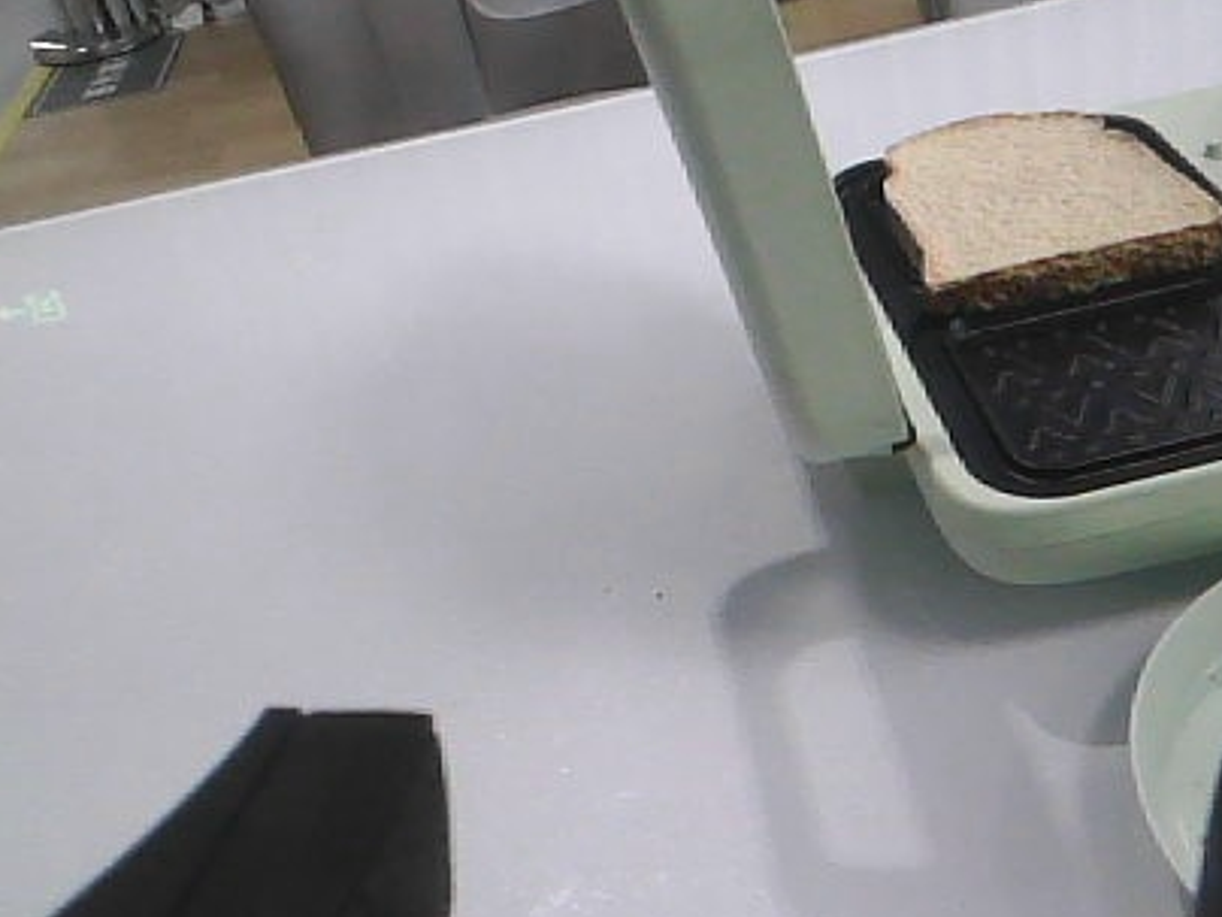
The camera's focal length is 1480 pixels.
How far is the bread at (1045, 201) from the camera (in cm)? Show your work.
Actual span ≈ 10.5 cm
Edges: (900, 228), (1186, 177)
Apparent span = sqrt((1186 - 900)^2 + (228 - 177)^2) = 291 px
Distance = focal length * actual span / apparent span = 1480 * 10.5 / 291 = 53.4 cm
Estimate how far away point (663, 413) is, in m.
0.597
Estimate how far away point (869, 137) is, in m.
0.788
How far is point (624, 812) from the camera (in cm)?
42.8
